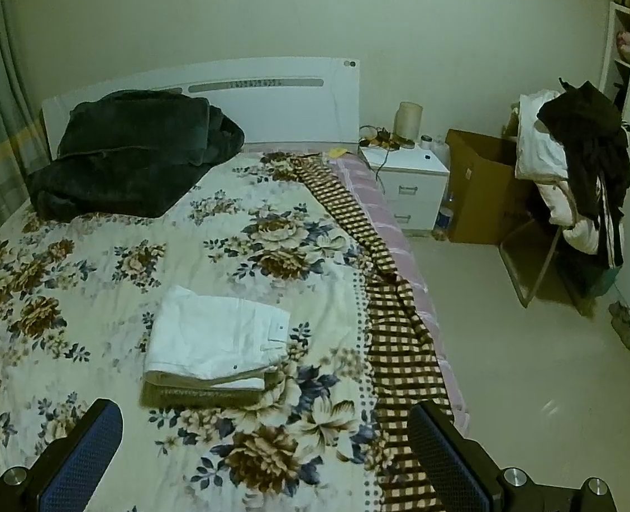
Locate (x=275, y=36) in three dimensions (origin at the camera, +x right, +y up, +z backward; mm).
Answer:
(-159, 1187, -1565)

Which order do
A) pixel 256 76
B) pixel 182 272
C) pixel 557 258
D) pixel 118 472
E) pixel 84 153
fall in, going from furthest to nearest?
pixel 557 258
pixel 256 76
pixel 84 153
pixel 182 272
pixel 118 472

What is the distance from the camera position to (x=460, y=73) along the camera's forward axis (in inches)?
69.28

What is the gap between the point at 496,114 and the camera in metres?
1.941

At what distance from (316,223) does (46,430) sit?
1.068 metres

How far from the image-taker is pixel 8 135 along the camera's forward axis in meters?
1.293

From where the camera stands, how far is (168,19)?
1.398 meters

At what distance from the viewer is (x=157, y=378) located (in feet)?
2.021

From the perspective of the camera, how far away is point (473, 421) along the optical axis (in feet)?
3.932

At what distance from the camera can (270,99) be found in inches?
68.13

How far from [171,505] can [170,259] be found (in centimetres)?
75.4

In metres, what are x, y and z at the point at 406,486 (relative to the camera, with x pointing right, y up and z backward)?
(0.206, -0.457, -0.572)

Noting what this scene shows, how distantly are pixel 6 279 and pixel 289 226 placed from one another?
111.1 centimetres

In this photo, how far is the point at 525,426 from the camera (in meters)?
1.172

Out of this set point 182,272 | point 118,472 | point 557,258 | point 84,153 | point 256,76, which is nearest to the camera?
point 118,472

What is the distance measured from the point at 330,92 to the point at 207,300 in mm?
1461

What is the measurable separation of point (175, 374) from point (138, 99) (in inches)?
59.61

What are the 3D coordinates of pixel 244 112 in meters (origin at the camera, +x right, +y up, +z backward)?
(-0.359, 0.797, -1.751)

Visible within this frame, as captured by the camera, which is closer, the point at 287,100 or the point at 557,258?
the point at 287,100

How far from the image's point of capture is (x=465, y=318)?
1.612 metres

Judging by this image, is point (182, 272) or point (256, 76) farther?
point (256, 76)

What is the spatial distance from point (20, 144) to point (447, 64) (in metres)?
2.548

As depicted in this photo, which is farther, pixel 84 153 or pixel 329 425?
pixel 84 153
